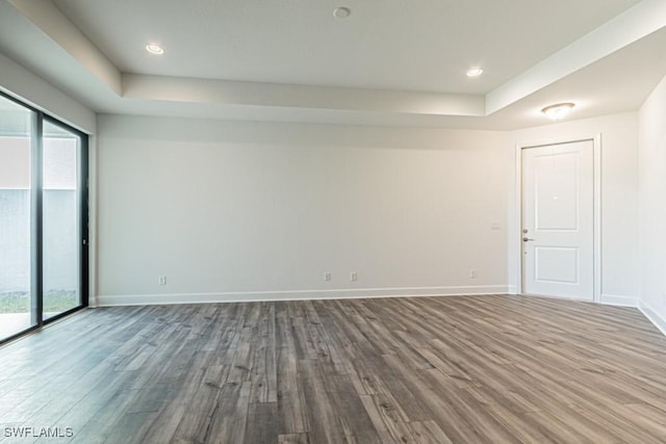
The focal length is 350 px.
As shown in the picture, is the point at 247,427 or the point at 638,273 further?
the point at 638,273

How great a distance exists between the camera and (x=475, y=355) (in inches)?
119

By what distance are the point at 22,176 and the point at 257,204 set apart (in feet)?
8.68

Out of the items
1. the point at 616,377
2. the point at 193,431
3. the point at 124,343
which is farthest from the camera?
the point at 124,343

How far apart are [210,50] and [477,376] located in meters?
3.90

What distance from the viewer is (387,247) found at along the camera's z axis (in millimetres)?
5520

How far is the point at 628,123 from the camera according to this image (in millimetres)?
4762

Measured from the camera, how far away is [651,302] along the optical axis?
412cm

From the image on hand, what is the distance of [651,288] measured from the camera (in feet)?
13.6

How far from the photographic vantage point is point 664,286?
373 centimetres

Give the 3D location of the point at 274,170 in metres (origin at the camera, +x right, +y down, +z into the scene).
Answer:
(-0.89, -0.79, 5.27)

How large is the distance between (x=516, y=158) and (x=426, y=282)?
2.50m

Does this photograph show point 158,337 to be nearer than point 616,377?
No

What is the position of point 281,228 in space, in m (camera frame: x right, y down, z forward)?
(-0.78, 0.09, 5.29)

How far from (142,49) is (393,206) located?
3844mm

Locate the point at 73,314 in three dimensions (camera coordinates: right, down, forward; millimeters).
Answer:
(-3273, 1168, 4387)

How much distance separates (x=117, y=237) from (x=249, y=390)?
3668mm

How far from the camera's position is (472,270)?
5691mm

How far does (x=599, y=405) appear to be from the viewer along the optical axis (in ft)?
7.20

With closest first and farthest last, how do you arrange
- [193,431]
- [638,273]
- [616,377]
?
[193,431] < [616,377] < [638,273]

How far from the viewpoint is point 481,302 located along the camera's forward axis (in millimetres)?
5117

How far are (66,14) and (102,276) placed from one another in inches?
131
